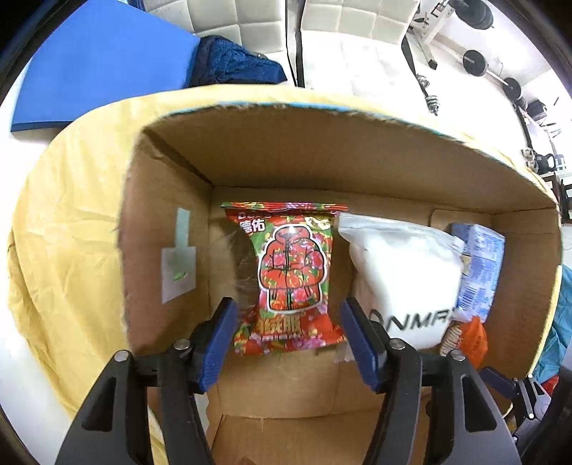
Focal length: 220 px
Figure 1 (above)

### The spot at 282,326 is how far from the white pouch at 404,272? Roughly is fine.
around 9 centimeters

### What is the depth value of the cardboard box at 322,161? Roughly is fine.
around 11 centimeters

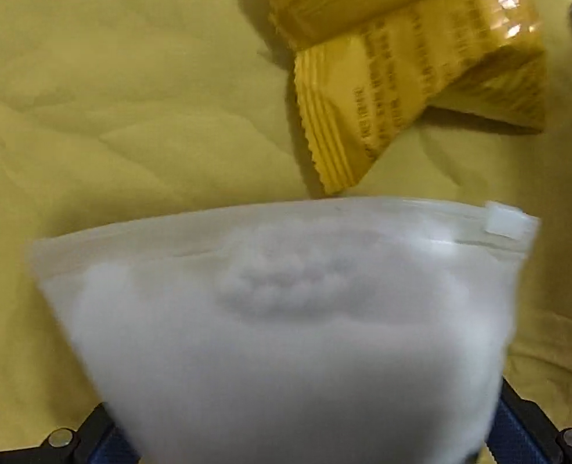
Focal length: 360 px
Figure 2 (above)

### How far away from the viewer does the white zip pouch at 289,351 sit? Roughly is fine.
around 6 centimeters

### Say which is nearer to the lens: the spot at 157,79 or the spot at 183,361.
the spot at 183,361

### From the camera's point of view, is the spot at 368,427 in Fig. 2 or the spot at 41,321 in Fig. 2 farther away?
the spot at 41,321 in Fig. 2

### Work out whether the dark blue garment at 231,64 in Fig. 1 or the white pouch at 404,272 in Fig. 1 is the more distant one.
the dark blue garment

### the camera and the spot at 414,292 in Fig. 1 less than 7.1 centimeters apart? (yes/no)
no

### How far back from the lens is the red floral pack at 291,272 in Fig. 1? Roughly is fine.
around 13 centimeters

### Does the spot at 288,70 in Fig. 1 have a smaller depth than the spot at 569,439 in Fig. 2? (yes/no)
no

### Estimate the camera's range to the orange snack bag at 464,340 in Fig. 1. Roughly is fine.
around 13 centimeters

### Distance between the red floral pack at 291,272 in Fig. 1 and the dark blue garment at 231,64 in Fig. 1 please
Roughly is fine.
around 58 centimeters

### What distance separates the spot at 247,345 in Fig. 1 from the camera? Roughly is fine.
around 13 centimeters

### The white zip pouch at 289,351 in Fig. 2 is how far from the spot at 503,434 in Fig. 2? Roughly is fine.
around 7 centimeters

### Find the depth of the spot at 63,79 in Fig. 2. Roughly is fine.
around 9 centimeters

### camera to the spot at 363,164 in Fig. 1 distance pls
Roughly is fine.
around 11 centimeters

